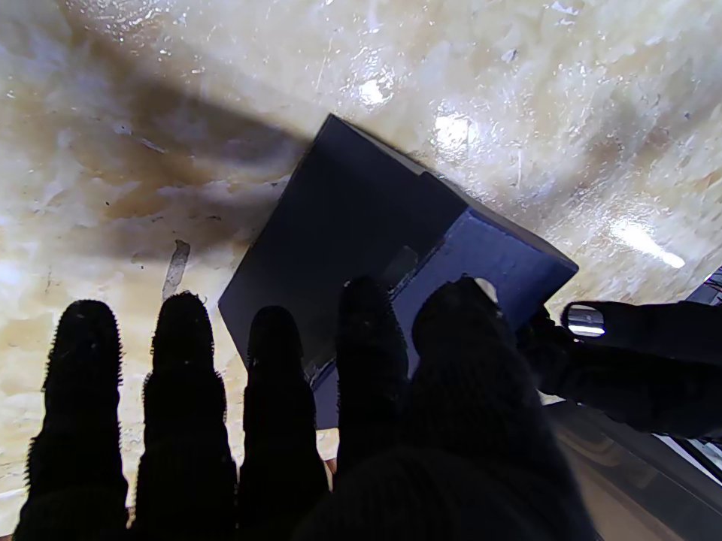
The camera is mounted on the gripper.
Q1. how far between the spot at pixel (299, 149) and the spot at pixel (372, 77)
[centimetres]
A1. ~5 centimetres

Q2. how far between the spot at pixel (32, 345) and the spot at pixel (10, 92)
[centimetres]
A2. ~13 centimetres

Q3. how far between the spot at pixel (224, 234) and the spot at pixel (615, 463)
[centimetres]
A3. ~82 centimetres

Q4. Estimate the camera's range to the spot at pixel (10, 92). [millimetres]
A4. ~126 millimetres

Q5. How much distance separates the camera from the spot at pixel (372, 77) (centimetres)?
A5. ~20 centimetres

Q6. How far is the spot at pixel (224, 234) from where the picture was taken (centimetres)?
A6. ~21 centimetres

